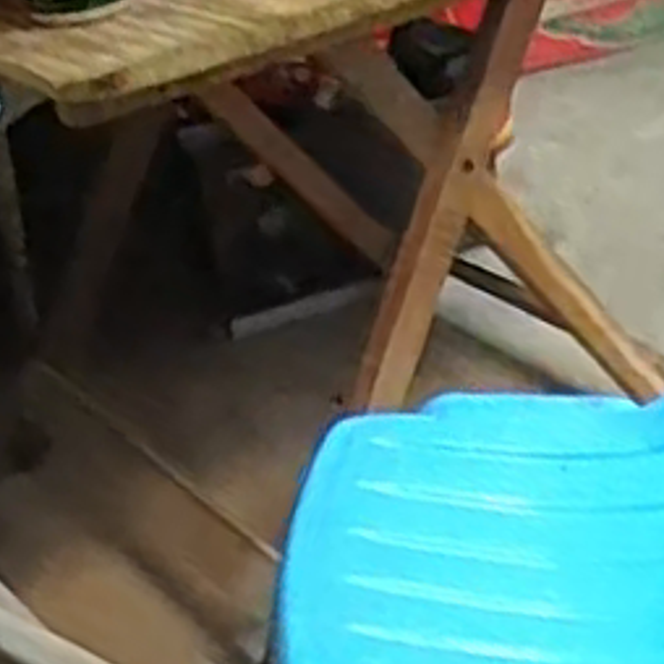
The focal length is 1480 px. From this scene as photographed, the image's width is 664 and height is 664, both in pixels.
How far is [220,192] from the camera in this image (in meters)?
1.59

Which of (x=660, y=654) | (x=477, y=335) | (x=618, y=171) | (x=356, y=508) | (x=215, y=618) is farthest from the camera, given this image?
(x=618, y=171)

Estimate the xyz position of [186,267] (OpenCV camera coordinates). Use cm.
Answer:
(-15.5, -6.9, 158.5)

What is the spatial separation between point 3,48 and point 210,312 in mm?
819

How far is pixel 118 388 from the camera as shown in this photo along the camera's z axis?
1.34m

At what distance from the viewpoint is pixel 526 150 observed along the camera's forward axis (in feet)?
6.31

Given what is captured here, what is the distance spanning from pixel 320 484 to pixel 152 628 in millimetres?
368

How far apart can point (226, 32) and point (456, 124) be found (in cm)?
27.1

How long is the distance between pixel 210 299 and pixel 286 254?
0.17 metres

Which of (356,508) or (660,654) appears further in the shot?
(356,508)

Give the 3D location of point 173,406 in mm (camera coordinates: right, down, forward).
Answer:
(-146, 68, 1384)

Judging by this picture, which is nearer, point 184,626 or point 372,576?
point 372,576

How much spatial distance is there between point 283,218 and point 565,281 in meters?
0.40

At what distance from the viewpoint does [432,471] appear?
90.6 centimetres

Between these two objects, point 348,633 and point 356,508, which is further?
point 356,508

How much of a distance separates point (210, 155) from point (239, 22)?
724mm

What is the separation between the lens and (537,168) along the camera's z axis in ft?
6.23

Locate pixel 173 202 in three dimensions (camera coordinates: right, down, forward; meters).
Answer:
(-0.160, -0.131, 1.495)

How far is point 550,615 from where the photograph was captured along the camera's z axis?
0.80 meters

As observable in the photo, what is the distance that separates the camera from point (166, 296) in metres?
1.56

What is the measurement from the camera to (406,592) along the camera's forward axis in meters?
0.81

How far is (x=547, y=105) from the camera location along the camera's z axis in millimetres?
1997

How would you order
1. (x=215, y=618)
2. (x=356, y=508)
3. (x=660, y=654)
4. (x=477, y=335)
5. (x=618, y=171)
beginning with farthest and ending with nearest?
(x=618, y=171), (x=477, y=335), (x=215, y=618), (x=356, y=508), (x=660, y=654)
